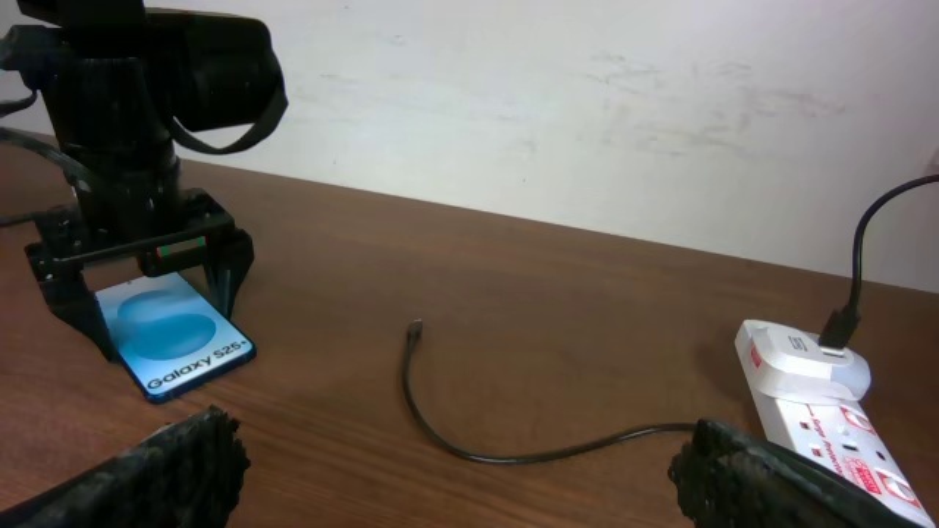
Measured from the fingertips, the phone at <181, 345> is 33 centimeters away.
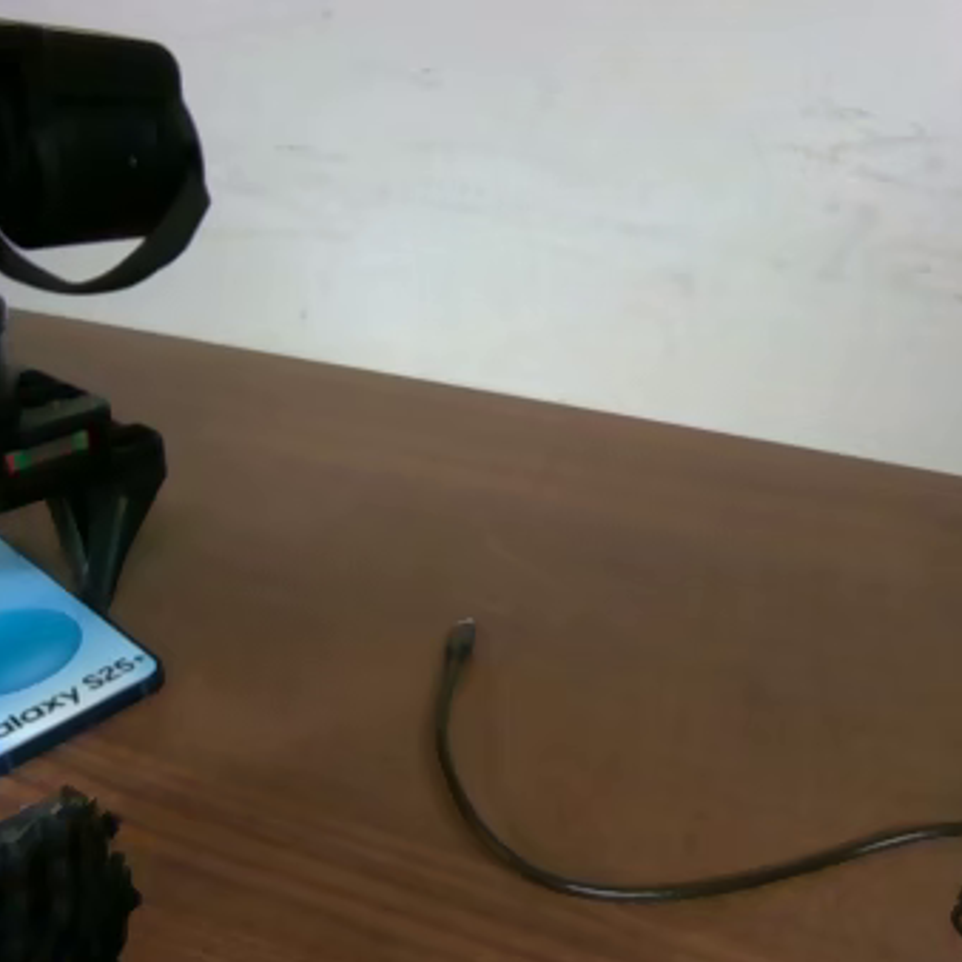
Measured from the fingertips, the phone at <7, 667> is 34 centimeters away.
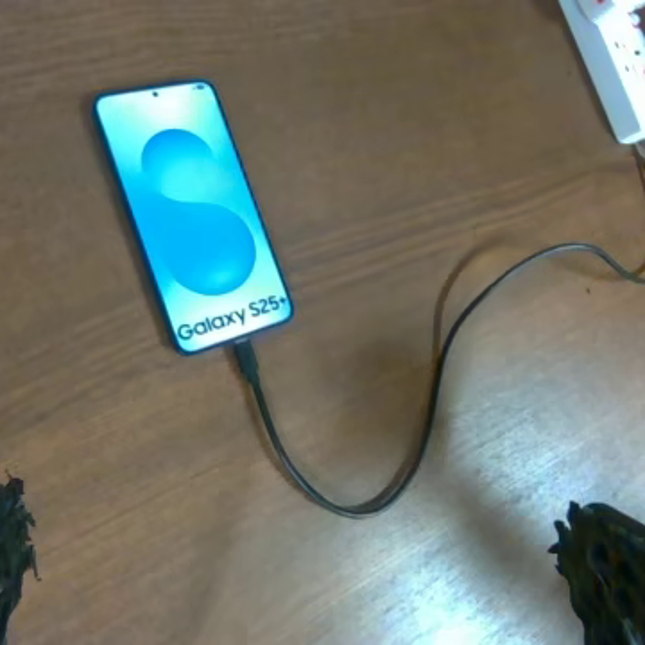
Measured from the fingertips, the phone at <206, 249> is 27 centimeters away.
